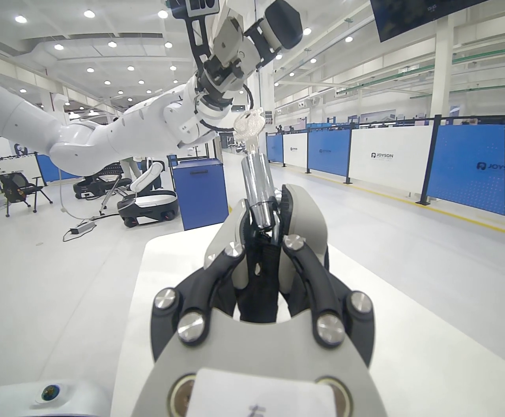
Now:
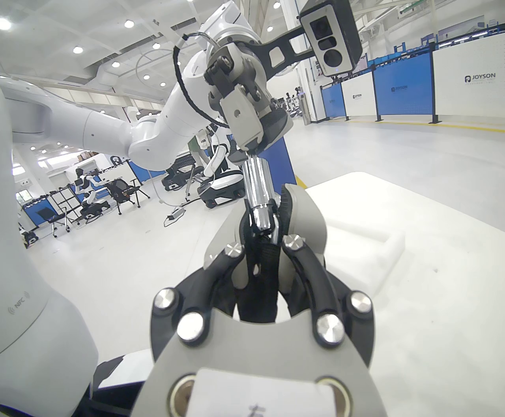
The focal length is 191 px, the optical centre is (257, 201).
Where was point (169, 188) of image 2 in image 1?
[82, 196]
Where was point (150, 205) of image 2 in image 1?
[50, 212]
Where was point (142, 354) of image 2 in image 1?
[14, 389]
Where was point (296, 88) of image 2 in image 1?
hidden
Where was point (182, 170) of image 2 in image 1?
[104, 178]
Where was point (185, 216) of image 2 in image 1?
[94, 232]
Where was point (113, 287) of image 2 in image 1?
out of view
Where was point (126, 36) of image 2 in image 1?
[81, 24]
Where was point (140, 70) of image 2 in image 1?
[86, 61]
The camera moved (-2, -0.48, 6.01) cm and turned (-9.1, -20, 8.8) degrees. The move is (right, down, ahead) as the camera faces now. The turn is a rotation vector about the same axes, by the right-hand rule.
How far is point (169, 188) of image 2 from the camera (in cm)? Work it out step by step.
Same point in image 1: (82, 196)
Lens distortion: too large to triangulate
Estimated depth ≈ 472.0 cm
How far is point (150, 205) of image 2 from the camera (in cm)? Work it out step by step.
Same point in image 1: (50, 212)
Lens distortion: too large to triangulate
Estimated depth ≈ 426.2 cm
